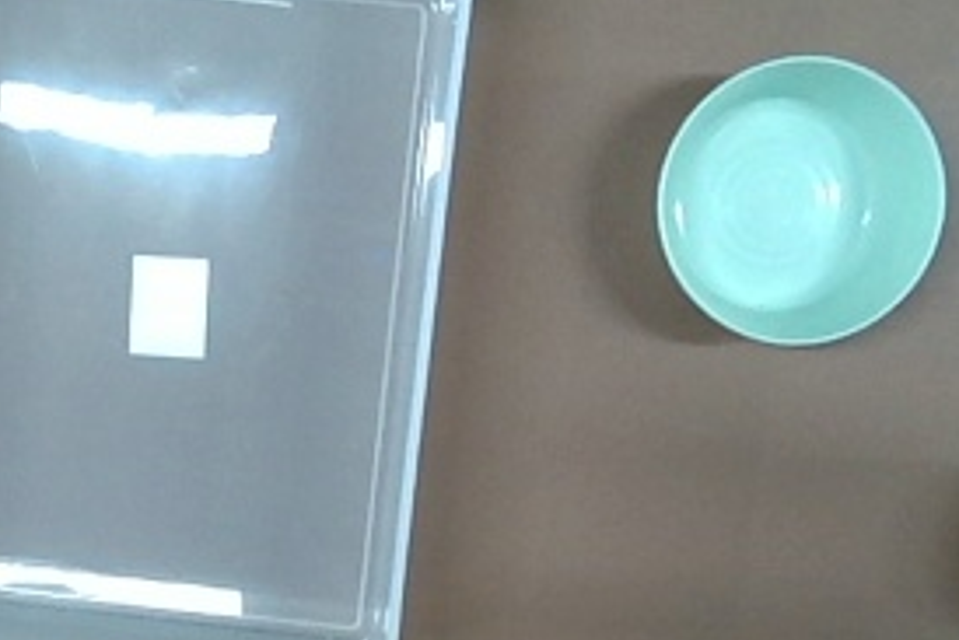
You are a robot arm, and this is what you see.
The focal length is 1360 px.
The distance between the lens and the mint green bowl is 61.1 centimeters.
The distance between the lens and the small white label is 62.9 centimeters.
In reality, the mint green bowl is 12.1 centimeters wide.
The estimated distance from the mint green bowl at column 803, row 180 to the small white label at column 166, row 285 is 29.4 centimeters.
